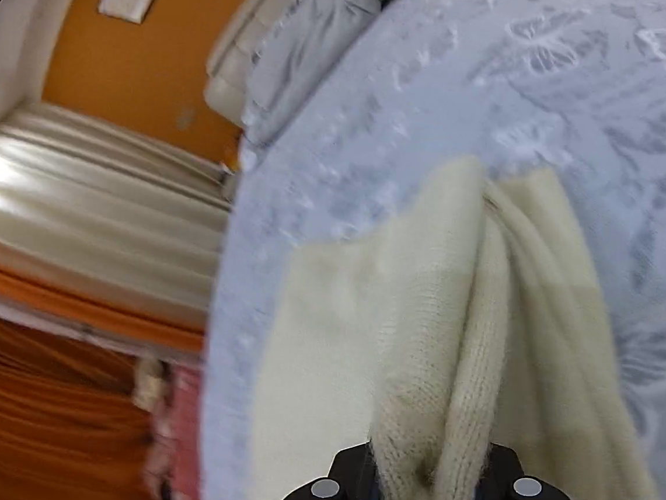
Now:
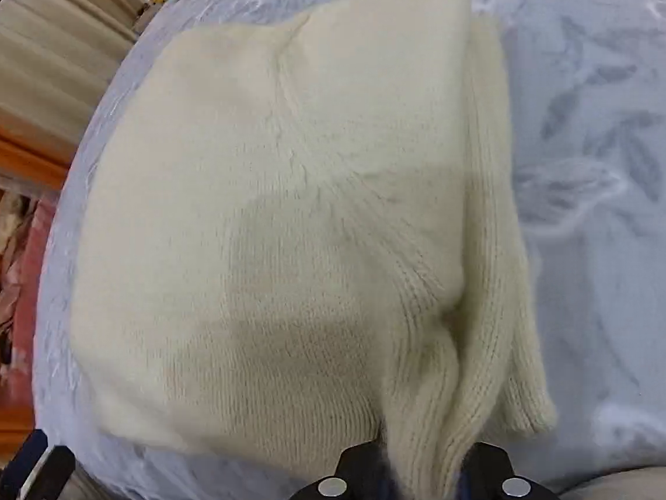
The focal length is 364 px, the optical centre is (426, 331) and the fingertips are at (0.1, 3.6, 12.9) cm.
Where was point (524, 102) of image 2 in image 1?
[608, 255]
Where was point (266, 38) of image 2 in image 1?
[354, 258]
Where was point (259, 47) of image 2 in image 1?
[351, 269]
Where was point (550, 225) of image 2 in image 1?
[659, 380]
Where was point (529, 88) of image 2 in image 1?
[608, 237]
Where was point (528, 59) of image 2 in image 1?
[597, 201]
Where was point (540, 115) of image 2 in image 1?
[626, 265]
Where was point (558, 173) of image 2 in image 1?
[655, 323]
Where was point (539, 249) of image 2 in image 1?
[654, 405]
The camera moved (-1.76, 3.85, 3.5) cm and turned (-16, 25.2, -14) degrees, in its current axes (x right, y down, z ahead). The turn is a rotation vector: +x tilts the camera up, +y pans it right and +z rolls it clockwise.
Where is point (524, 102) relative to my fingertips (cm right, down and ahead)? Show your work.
In image 1: (608, 255)
Lens distortion: too large to triangulate
Depth by eye ≈ 15.0 cm
Right of the camera ≈ 4.9 cm
Down from the camera ≈ -11.4 cm
From the fingertips = (right, down, depth) − fingertips = (4.9, -11.4, 15.0) − (0.1, 3.6, 12.9) = (4.8, -15.0, 2.1) cm
Would closing now pinch that exact spot? no
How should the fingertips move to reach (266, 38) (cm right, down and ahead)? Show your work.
In image 1: (354, 258)
Lens distortion: too large to triangulate
Depth by eye ≈ 14.0 cm
Right of the camera ≈ -9.1 cm
Down from the camera ≈ -16.6 cm
From the fingertips = (right, down, depth) − fingertips = (-9.1, -16.6, 14.0) − (0.1, 3.6, 12.9) = (-9.2, -20.2, 1.1) cm
Would closing now pinch that exact spot? no
